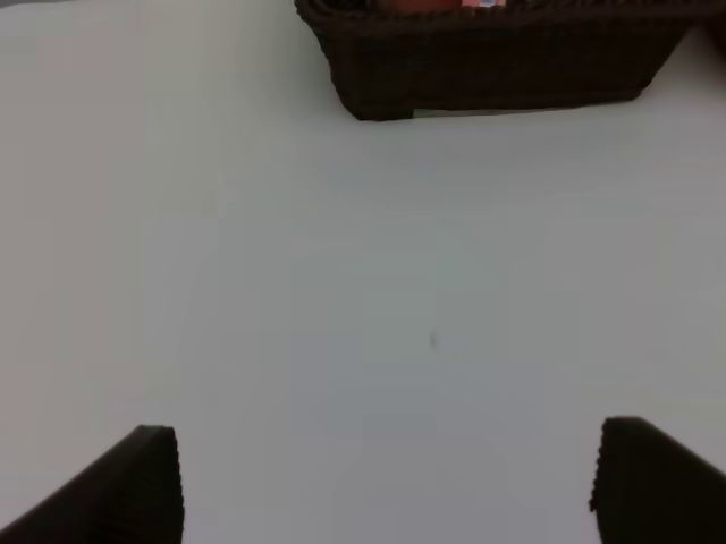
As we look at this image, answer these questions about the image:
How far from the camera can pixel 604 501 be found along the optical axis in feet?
0.395

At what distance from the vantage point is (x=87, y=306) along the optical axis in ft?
1.392

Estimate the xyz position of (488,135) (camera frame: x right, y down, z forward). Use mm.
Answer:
(90, -107, 521)

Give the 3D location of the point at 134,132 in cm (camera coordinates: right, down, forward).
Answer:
(-17.4, -10.8, 51.5)

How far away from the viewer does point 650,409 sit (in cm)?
38.7

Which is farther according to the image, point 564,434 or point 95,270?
point 95,270

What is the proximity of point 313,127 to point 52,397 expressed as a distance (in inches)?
10.34

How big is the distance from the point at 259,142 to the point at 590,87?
250mm

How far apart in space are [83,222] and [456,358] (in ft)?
0.864

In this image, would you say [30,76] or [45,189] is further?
[30,76]

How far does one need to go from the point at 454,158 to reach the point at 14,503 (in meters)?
0.353

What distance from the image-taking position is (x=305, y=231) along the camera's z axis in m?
0.463

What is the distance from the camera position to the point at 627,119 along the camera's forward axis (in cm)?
53.2

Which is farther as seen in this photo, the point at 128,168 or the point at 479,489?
the point at 128,168

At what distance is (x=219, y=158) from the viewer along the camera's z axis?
1.645 feet

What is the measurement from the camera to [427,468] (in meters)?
0.365

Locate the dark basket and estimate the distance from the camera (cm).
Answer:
[488, 62], 48.3 cm

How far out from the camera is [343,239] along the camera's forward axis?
460 mm
